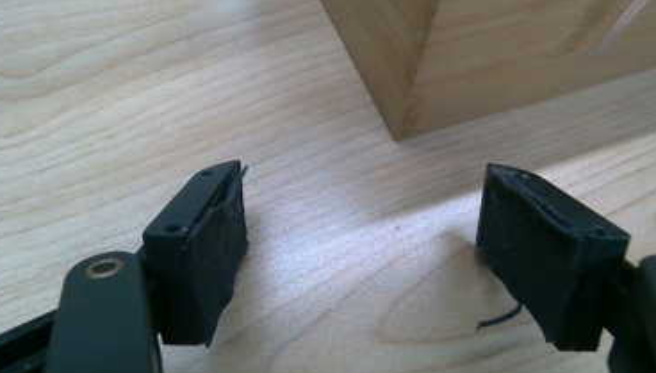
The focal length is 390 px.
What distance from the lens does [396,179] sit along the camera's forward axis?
11.5 cm

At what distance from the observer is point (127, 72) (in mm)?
132

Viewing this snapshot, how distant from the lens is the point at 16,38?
138 mm

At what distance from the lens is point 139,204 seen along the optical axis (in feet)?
0.356

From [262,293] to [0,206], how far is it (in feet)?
0.259

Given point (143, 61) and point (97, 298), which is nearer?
point (97, 298)

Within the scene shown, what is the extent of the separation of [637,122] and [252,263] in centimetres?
13.2

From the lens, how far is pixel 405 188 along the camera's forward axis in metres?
0.113

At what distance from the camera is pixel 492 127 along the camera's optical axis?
0.409 feet

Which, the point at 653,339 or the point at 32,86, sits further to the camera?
the point at 32,86

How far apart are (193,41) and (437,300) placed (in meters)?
0.120

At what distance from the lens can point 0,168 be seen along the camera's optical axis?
0.113 m

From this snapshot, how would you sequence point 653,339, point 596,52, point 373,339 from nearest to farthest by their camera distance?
1. point 653,339
2. point 373,339
3. point 596,52

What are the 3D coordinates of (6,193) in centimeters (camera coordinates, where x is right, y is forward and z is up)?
(-9.2, 10.9, -0.2)

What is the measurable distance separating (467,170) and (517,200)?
1.59 inches

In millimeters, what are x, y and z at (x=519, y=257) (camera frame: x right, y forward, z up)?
(38, 78, -14)

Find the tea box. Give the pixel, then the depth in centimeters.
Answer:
[419,68], 9.4 centimeters

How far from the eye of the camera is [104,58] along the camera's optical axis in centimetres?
13.5
